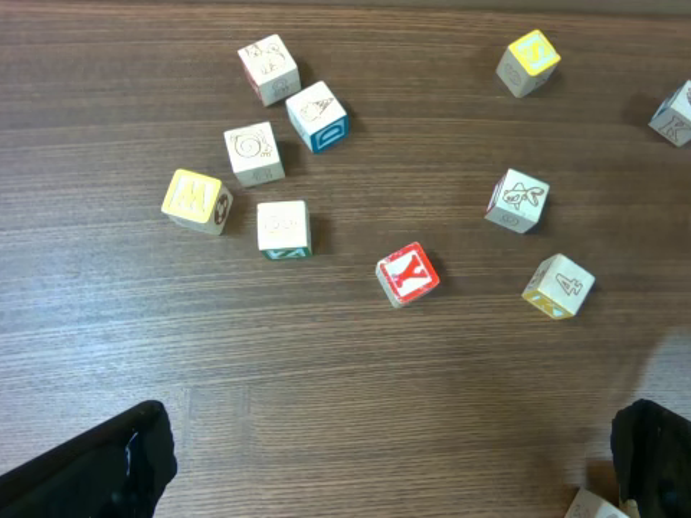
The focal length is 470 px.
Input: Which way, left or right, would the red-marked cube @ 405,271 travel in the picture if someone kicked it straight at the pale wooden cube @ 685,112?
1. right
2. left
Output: 1. right
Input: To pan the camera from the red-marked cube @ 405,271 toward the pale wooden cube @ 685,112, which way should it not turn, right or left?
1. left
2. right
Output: 1. left
